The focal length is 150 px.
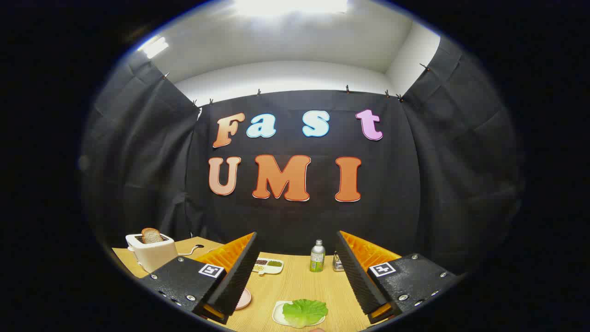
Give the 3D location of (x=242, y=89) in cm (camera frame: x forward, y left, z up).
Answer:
(163.9, 76.9, 126.2)

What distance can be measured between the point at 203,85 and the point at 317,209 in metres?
2.76

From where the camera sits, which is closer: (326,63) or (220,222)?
(220,222)

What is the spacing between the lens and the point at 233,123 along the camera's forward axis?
3.873ft

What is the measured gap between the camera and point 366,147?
3.205 feet

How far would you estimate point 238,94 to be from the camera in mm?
1574

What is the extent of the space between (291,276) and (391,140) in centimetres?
117.6

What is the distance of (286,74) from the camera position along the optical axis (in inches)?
67.45

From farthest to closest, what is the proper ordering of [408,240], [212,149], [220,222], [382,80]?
1. [382,80]
2. [212,149]
3. [220,222]
4. [408,240]

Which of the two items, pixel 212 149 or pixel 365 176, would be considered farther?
pixel 212 149

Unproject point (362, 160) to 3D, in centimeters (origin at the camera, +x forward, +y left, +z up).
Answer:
(95.5, -42.6, 8.7)

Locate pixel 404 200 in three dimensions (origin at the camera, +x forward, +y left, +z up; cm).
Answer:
(82.5, -70.8, -21.9)

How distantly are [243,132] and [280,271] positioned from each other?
1128 millimetres

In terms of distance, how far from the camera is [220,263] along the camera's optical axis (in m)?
0.08

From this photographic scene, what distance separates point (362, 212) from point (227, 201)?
0.94 meters

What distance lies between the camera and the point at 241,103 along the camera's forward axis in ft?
4.11

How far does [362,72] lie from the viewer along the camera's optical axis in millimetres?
1762

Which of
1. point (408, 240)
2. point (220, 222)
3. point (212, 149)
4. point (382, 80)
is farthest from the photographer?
point (382, 80)

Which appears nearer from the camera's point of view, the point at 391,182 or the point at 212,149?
the point at 391,182

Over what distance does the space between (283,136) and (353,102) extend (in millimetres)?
711

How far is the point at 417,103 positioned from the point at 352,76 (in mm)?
1244

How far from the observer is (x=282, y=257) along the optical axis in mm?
712

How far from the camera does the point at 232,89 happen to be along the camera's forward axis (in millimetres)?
1655
